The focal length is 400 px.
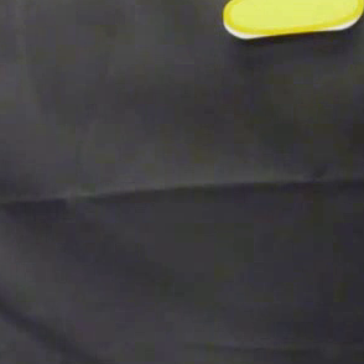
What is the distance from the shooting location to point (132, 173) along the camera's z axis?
0.381 meters

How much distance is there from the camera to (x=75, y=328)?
1.706 feet

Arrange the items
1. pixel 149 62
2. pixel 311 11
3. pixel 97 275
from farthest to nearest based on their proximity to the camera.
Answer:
pixel 97 275 → pixel 149 62 → pixel 311 11

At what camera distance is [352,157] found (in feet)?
1.022

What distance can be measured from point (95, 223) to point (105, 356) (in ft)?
0.807

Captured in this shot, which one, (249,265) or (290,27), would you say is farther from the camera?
(249,265)

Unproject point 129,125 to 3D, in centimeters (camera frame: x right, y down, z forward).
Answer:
(-5.1, -5.9, 35.9)

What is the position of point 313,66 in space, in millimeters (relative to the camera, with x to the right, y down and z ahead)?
(90, -106, 288)

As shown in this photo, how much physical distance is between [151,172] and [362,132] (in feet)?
0.620

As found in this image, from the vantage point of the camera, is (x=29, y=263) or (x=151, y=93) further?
(x=29, y=263)

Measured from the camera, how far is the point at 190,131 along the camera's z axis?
345 millimetres

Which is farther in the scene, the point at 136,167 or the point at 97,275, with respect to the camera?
the point at 97,275

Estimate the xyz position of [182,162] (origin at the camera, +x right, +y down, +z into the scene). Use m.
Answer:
(0.000, -0.019, 0.361)

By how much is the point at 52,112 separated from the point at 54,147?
0.138ft

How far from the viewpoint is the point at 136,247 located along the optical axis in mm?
420

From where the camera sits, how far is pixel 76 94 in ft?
1.174

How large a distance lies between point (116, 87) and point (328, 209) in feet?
0.762

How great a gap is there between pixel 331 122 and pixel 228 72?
0.096m

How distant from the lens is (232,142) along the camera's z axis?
338 mm

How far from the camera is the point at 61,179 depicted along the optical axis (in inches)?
16.08

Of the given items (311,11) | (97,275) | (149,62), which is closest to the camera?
(311,11)

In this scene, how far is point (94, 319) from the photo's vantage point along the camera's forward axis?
497mm

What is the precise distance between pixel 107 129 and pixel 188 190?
0.104 meters
